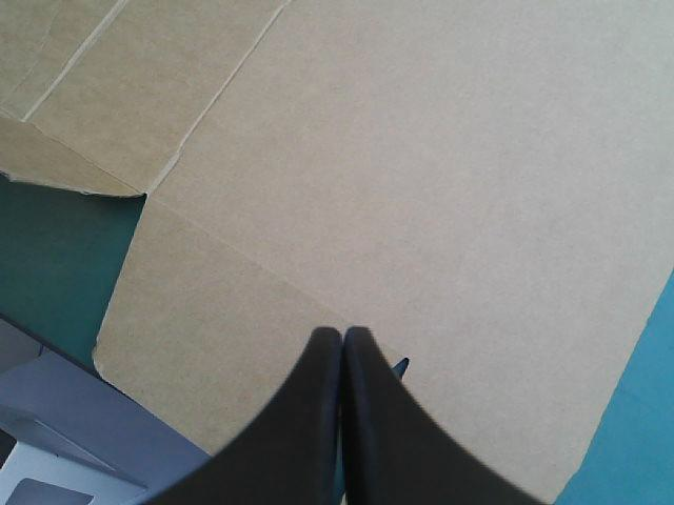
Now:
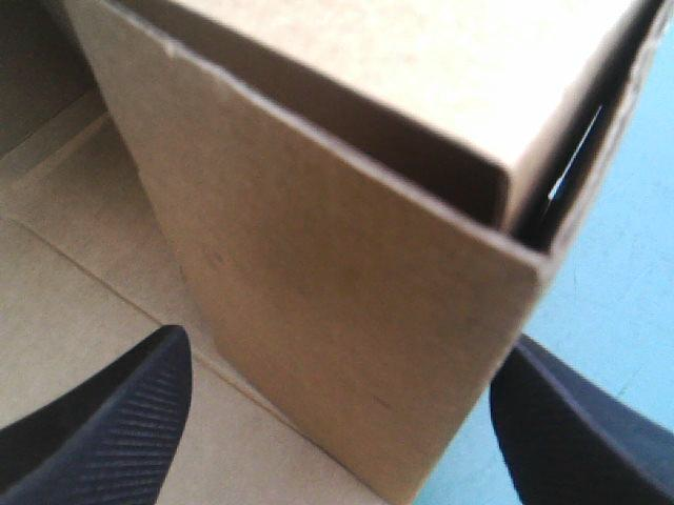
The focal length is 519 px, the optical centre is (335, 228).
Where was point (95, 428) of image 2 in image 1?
on the gripper
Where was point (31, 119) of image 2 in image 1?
out of view
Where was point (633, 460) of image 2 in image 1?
on the gripper
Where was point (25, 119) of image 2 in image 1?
out of view
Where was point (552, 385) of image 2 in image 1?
on the gripper
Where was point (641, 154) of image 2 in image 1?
out of view
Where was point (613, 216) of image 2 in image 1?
out of view
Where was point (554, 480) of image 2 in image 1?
on the gripper
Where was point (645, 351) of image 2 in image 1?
out of view
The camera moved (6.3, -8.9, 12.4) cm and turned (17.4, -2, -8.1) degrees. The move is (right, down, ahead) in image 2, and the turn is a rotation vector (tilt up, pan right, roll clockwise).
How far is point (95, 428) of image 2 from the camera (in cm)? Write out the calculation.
In image 1: it moves with the camera, so can't triangulate
Depth by eye ≈ 7.8 cm
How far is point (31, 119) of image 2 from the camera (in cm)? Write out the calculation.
In image 1: out of view, so can't triangulate
Depth by eye ≈ 31.6 cm
